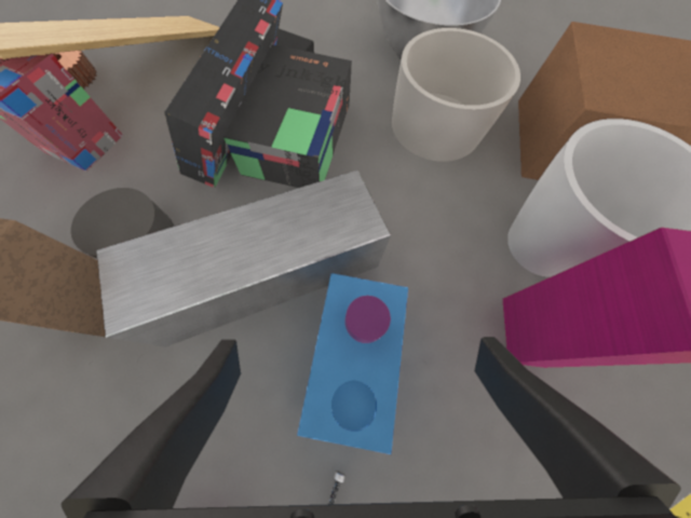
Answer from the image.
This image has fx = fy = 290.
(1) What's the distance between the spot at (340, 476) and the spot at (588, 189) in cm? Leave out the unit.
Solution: 29
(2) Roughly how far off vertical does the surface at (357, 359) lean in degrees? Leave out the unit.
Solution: 90
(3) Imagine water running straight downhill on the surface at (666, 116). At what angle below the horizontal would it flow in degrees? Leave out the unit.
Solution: 1
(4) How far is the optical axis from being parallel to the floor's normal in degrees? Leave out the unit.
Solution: 22
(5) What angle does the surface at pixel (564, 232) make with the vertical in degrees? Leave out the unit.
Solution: 10
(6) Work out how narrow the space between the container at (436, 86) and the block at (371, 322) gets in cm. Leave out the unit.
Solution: 16
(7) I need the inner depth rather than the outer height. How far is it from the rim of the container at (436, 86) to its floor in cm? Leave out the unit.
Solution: 6
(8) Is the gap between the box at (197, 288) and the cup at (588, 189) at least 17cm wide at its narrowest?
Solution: no
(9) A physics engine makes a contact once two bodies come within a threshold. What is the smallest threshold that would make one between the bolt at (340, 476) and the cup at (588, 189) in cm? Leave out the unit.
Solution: 21
